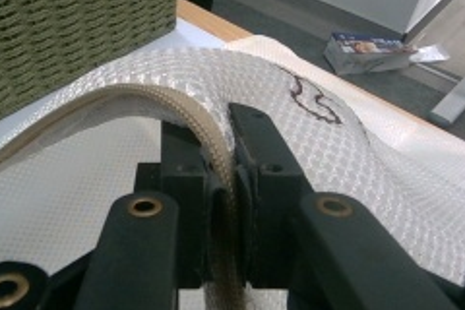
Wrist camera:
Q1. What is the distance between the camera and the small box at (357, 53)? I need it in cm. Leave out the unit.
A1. 144.0

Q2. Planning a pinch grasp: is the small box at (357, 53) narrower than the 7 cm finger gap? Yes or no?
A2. no

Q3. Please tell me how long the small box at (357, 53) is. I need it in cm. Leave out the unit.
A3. 29.8

